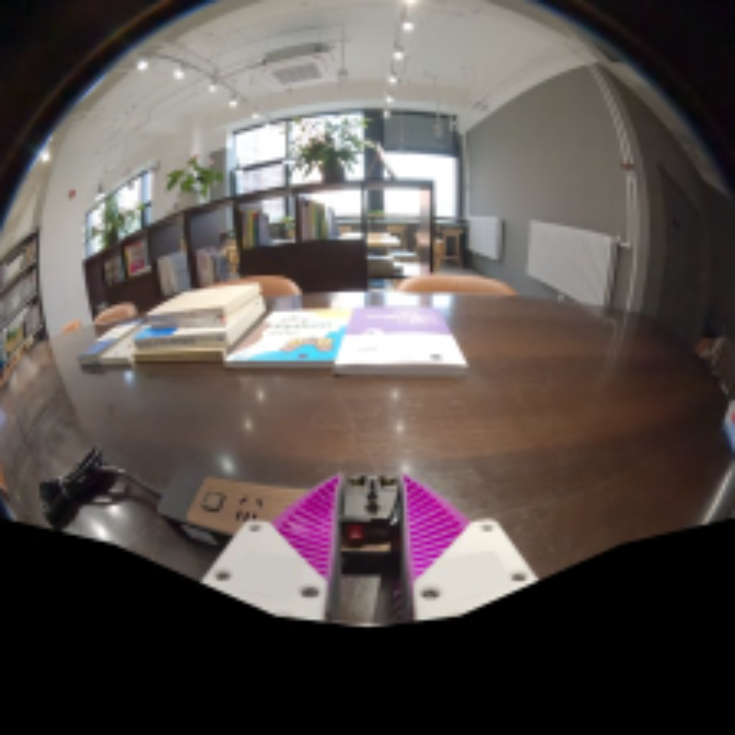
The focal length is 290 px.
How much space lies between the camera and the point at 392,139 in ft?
15.16

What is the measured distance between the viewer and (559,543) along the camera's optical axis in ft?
0.55

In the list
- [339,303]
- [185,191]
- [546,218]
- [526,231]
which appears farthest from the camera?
[526,231]

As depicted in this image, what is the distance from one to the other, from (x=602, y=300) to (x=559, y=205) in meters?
1.30

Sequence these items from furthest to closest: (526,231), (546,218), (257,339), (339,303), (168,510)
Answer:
(526,231) > (546,218) > (339,303) > (257,339) > (168,510)

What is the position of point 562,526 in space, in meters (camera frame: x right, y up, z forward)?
(0.177, -0.146, 0.182)

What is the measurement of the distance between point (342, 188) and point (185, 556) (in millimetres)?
1873

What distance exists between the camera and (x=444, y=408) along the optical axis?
347mm

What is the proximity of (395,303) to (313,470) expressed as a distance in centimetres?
53.4

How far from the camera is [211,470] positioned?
25.8 cm

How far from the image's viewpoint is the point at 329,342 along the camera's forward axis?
1.611 ft

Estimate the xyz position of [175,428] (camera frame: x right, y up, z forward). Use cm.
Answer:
(-25.5, -8.2, 31.2)

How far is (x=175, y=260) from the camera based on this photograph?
5.538ft

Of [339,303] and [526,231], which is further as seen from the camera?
[526,231]

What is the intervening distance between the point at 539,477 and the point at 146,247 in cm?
266.6

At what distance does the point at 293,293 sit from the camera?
2.974ft

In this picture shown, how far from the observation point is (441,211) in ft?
17.81

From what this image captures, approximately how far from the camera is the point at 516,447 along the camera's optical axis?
280 millimetres

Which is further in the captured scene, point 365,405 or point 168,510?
point 365,405

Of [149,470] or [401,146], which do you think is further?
[401,146]

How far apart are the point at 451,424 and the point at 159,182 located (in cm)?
792.4

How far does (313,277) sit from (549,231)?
2.76 meters

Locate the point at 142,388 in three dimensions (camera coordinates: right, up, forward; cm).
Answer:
(-40.2, -4.0, 39.2)
